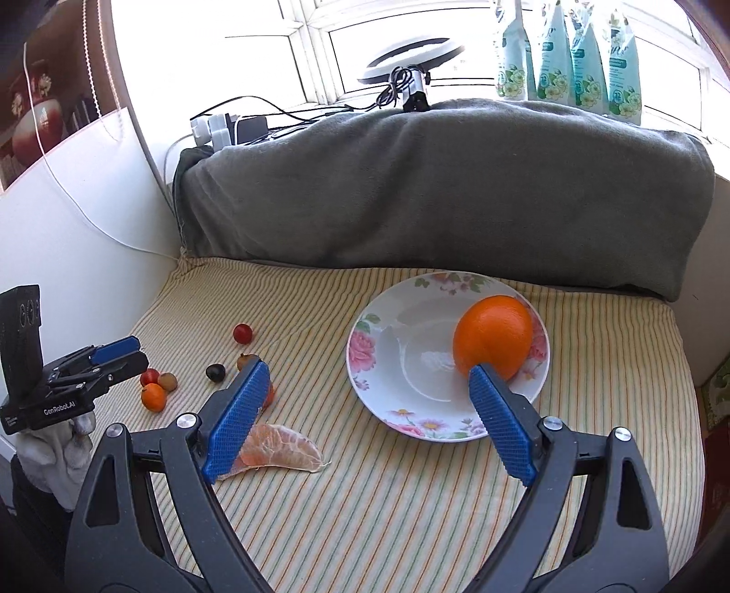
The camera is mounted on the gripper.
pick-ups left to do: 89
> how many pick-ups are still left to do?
there are 89 pick-ups left to do.
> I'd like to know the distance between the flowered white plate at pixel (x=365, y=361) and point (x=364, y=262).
155mm
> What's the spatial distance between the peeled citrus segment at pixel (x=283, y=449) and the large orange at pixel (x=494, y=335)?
191mm
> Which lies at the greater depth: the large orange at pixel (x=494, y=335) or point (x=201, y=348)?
Point (x=201, y=348)
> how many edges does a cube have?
twelve edges
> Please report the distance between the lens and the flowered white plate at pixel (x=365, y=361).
245mm
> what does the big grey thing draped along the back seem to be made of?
it seems to be made of soft fabric.
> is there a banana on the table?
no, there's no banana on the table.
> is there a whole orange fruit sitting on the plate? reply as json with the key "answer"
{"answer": "yes"}
